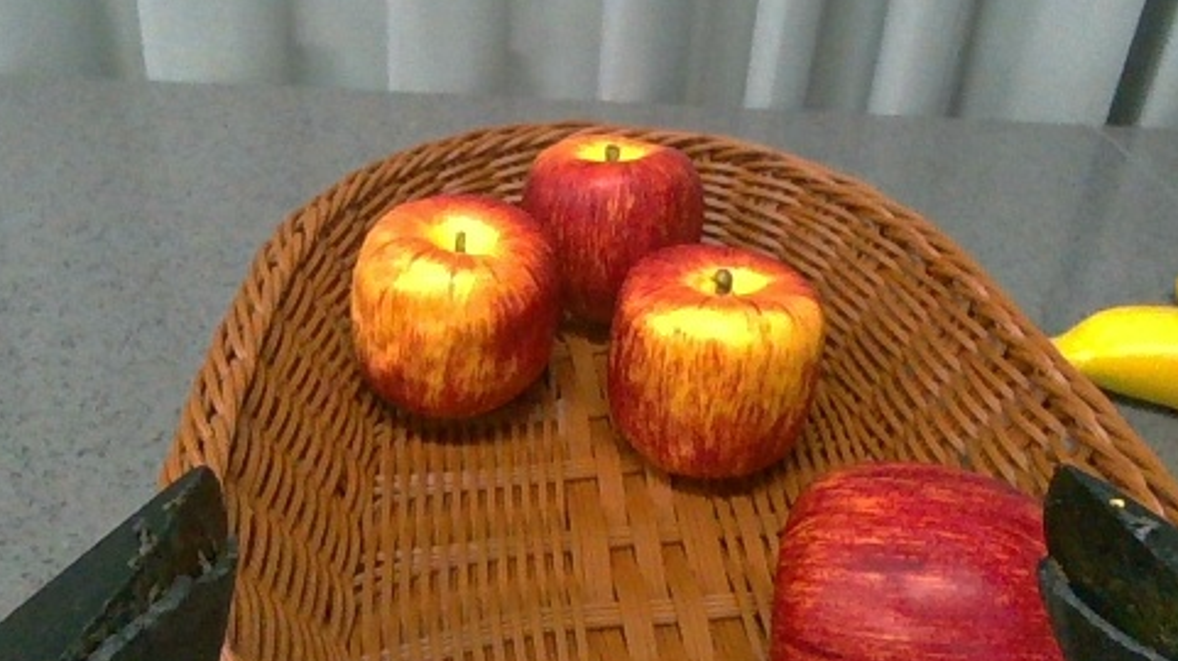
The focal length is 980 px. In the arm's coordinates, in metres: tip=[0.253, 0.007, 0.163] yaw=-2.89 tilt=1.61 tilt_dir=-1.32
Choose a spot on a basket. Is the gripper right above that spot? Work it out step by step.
Basket: pixel (495, 640)
Where the gripper would land: below the image
Gap right in the image ≈ -0.014 m
Gap up in the image ≈ 0.100 m
Image right, in the arm's axes = (cos(yaw), sin(yaw)) = (cos(-2.89), sin(-2.89)) = (-0.969, -0.249)
Image up, in the arm's axes = (-sin(yaw), cos(yaw)) = (0.249, -0.969)
Move = gap right · image right + gap up · image up = -0.014 · (-0.969, -0.249) + 0.100 · (0.249, -0.969) = (0.038, -0.093) m
Target = tip + move = (0.253, 0.007) + (0.038, -0.093) = (0.291, -0.086) m
Distance to move = √(0.038² + (-0.093)²) = 0.100 m
Lined up (within 0.02 m)? 0.100 ≥ 0.02, so no
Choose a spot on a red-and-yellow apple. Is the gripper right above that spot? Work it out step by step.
Red-and-yellow apple: pixel (615, 199)
Where the gripper would land: below the image
Gap right in the image ≈ 0.022 m
Gap up in the image ≈ 0.232 m
Image right, in the arm's axes = (cos(yaw), sin(yaw)) = (cos(-2.89), sin(-2.89)) = (-0.969, -0.249)
Image up, in the arm's axes = (-sin(yaw), cos(yaw)) = (0.249, -0.969)
Move = gap right · image right + gap up · image up = 0.022 · (-0.969, -0.249) + 0.232 · (0.249, -0.969) = (0.036, -0.230) m
Target = tip + move = (0.253, 0.007) + (0.036, -0.230) = (0.289, -0.223) m
Distance to move = √(0.036² + (-0.230)²) = 0.233 m
Lined up (within 0.02 m)? 0.233 ≥ 0.02, so no
